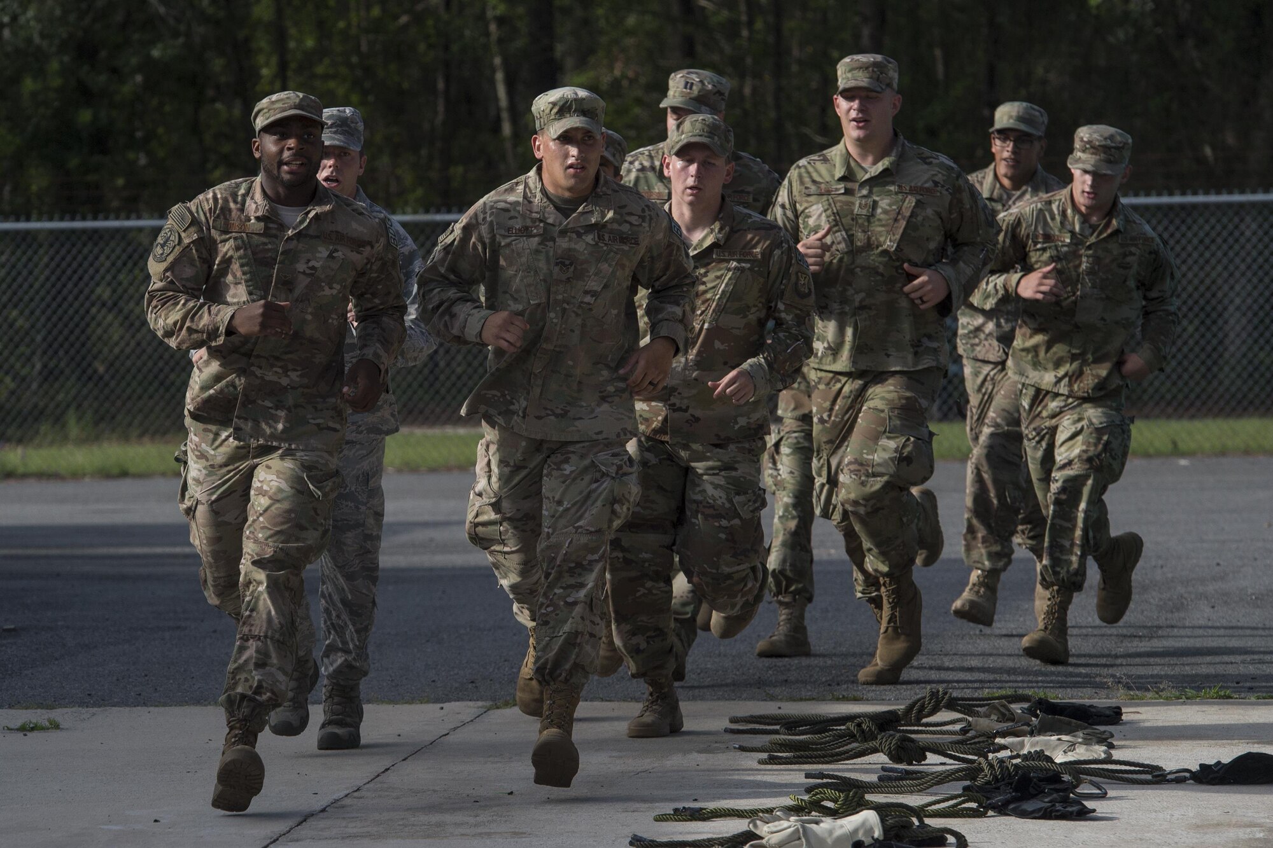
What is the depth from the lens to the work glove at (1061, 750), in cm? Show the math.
Edge pixels: (999, 739), (1110, 758)
Actual size parallel to the image plane ≈ 36.8 cm
Size in pixels = √((1110 − 999)² + (758 − 739)²) = 113 px
Focal length ≈ 3410 px
Depth = focal length × actual size / size in pixels = 3410 × 36.8 / 113 = 1110.5 cm
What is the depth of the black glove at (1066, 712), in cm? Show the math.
Edge pixels: (1023, 708), (1122, 719)
Actual size parallel to the image plane ≈ 35.3 cm
Size in pixels = √((1122 − 1023)² + (719 − 708)²) = 100 px
Depth = focal length × actual size / size in pixels = 3410 × 35.3 / 100 = 1203.7 cm
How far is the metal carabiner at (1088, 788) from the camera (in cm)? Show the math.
Edge pixels: (1074, 788), (1107, 796)
Actual size parallel to the image plane ≈ 10.0 cm
Size in pixels = √((1107 − 1074)² + (796 − 788)²) = 34 px
Depth = focal length × actual size / size in pixels = 3410 × 10.0 / 34 = 1002.9 cm
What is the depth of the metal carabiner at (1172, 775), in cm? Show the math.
Edge pixels: (1150, 775), (1192, 775)
Actual size parallel to the image plane ≈ 13.0 cm
Size in pixels = 1192 − 1150 = 42 px
Depth = focal length × actual size / size in pixels = 3410 × 13.0 / 42 = 1055.5 cm
